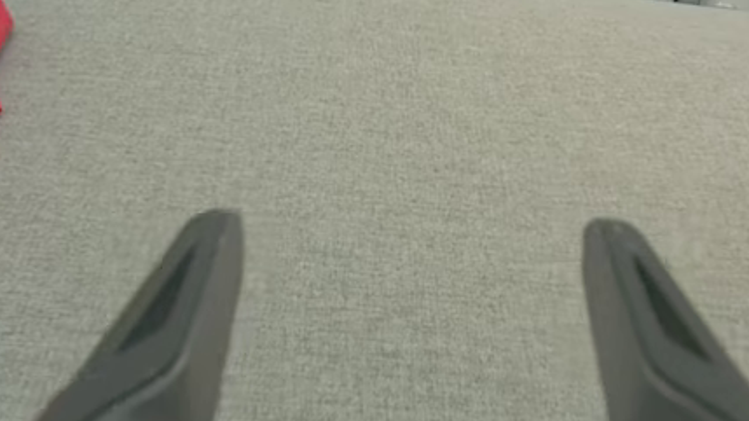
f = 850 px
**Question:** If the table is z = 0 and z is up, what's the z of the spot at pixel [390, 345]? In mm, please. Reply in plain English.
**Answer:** Relative to the table, the height of the spot at pixel [390, 345] is 0 millimeters.

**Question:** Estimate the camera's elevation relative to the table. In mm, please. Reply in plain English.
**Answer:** The lens's height over the table is 184 millimeters.

